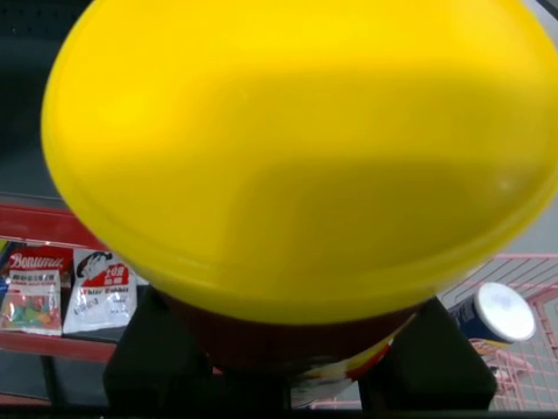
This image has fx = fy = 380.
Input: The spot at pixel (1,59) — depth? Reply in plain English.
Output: About 0.481 metres from the camera.
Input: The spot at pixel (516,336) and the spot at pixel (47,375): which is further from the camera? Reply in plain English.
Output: It would be the spot at pixel (47,375).
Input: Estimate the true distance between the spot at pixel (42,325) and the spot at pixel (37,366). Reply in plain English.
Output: ~0.433 metres
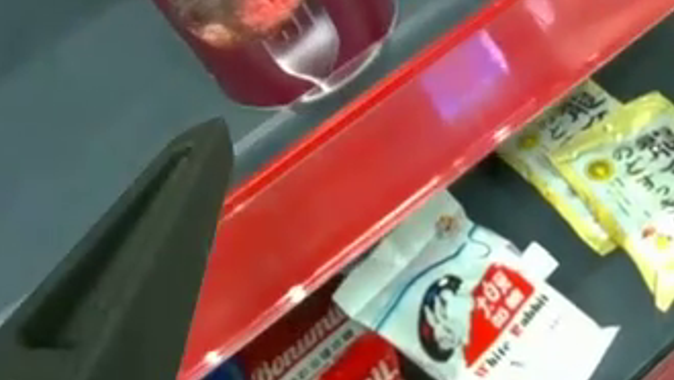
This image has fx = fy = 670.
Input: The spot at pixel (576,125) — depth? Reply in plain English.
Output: About 0.629 metres from the camera.
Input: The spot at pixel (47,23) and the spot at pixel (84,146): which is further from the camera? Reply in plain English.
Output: It would be the spot at pixel (47,23).
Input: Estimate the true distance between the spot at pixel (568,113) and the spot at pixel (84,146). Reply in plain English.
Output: ~0.515 metres
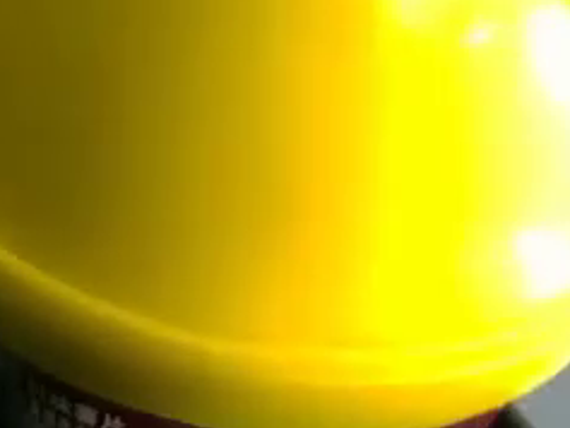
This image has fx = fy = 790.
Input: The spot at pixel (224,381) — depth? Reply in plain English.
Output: About 0.049 metres from the camera.
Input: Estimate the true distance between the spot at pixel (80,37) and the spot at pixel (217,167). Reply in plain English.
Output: ~0.016 metres
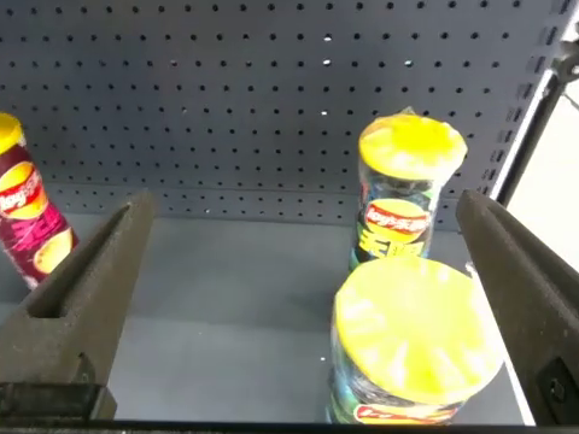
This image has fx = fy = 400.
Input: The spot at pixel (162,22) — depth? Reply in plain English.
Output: About 0.359 metres from the camera.
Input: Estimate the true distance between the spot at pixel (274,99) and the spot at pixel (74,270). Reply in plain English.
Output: ~0.342 metres
